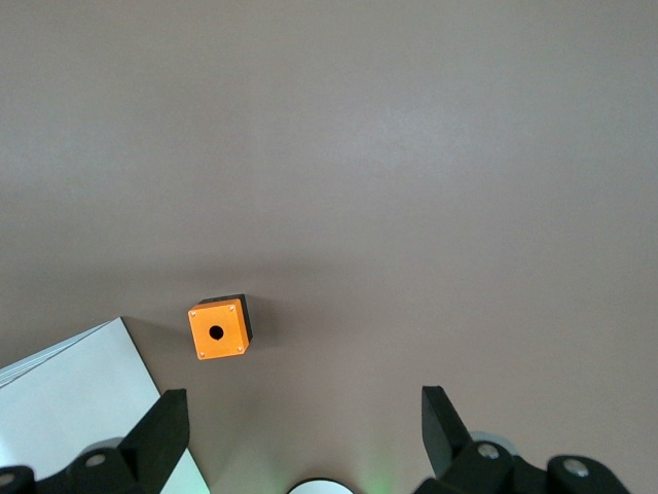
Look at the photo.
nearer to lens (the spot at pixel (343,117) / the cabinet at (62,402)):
cabinet at (62,402)
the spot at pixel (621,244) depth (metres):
0.616
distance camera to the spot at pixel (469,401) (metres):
0.661
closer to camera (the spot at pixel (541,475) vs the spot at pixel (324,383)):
spot at pixel (541,475)
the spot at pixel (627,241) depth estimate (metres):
0.615
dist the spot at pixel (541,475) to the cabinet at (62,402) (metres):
0.530
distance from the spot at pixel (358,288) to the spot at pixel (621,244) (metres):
0.417
